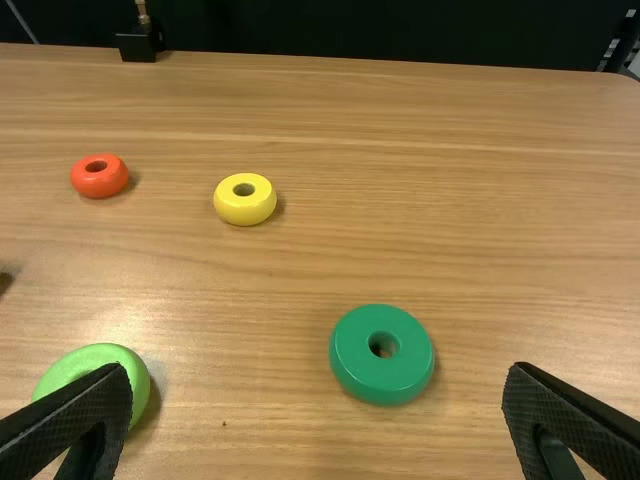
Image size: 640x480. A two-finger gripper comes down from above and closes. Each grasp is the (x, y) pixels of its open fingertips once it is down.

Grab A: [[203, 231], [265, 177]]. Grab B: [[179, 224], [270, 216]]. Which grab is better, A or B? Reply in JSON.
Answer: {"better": "A", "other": "slips"}

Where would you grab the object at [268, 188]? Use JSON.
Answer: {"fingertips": [[202, 209], [289, 201]]}

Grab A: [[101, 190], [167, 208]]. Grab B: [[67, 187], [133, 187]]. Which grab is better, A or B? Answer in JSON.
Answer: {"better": "B", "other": "finger_hits_object"}

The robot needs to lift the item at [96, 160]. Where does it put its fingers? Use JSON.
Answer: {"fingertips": [[61, 195], [142, 171]]}

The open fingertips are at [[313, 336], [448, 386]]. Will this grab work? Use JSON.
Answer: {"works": true}

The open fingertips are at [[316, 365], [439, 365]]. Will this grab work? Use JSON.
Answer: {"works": true}

